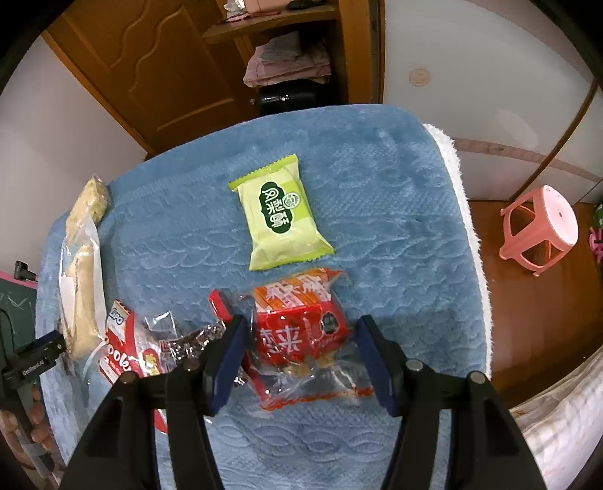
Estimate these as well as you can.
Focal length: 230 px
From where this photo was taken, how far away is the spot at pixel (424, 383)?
6.1 cm
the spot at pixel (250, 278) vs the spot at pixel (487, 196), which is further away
The spot at pixel (487, 196)
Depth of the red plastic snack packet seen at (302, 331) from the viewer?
9.9 cm
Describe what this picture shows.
Black gripper jaws reach over a surface covered with a blue cloth that holds several snack packets, with a wooden cabinet and a small pink stool in the background.
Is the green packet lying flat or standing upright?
It is lying flat.
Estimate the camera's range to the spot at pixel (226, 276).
14.2 cm
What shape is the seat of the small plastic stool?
The stool's seat is round.
